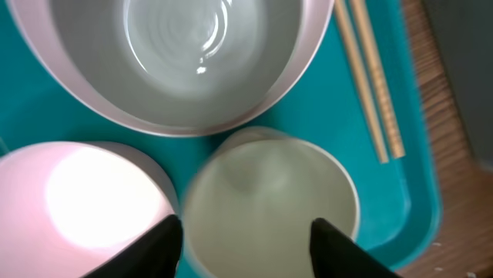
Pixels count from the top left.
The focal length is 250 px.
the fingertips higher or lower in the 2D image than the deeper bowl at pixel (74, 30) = Lower
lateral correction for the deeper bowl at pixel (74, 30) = Left
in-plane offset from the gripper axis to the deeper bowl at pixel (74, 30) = 9 centimetres to the left, 7 centimetres up
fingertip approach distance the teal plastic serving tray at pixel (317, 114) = 10 centimetres
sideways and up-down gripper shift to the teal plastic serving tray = 5 centimetres to the right and 1 centimetre up
